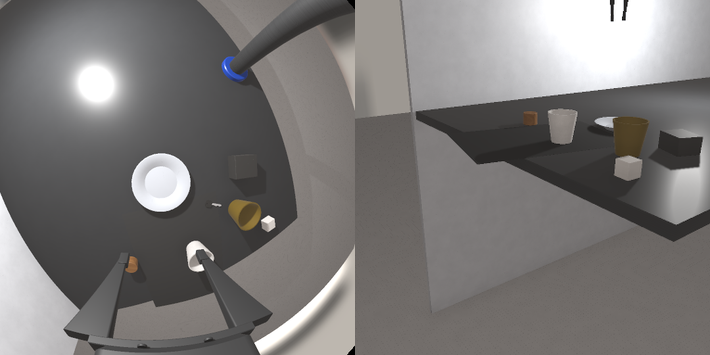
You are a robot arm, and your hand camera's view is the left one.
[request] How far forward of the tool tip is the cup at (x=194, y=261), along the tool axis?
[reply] Roughly 25.5 centimetres ahead of the tips.
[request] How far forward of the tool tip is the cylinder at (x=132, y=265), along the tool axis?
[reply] Roughly 25.2 centimetres ahead of the tips.
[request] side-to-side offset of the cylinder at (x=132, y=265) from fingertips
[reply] Estimate: 6.7 centimetres left.
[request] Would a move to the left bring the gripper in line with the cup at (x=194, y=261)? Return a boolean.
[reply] False
